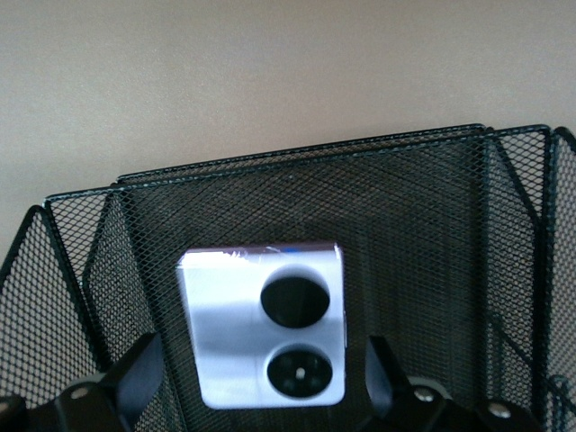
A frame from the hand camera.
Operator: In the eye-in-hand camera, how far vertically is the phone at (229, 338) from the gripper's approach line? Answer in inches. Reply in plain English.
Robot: Should be 0.1 inches up.
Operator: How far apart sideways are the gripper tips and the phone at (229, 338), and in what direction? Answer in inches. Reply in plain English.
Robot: It comes to 0.7 inches left.
